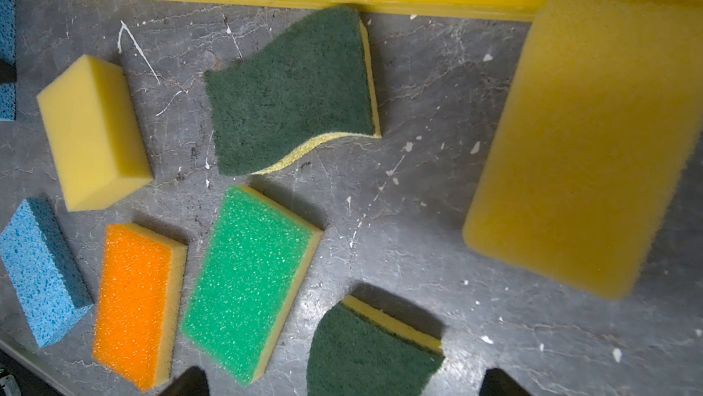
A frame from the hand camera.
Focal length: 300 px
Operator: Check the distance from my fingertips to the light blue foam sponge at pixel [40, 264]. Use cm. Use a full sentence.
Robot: The straight-line distance between the gripper tips and the light blue foam sponge at pixel [40, 264] is 35.7 centimetres.
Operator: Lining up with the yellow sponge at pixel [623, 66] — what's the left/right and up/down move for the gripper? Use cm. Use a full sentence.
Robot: To center the yellow sponge at pixel [623, 66] on the tool axis, the gripper moves 11.6 centimetres to the right and 8.1 centimetres up.
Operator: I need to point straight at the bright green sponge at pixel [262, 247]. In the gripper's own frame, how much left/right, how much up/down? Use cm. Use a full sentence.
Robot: In the gripper's frame, pointing the fingers straight at the bright green sponge at pixel [262, 247] calls for a shift of 5.3 centimetres to the left and 2.1 centimetres down.
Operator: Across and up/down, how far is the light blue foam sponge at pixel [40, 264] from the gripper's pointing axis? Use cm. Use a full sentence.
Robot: The alignment correction needed for the light blue foam sponge at pixel [40, 264] in gripper coordinates is 29.6 centimetres to the left and 8.9 centimetres down.
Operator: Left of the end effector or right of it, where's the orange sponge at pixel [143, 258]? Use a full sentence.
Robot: To grasp the orange sponge at pixel [143, 258], the jaws have to slide left.
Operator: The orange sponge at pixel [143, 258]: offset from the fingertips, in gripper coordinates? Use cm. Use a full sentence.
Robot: The fingertips will meet the orange sponge at pixel [143, 258] after a gripper-frame move of 15.6 centimetres to the left, 5.0 centimetres down and 13.3 centimetres forward.
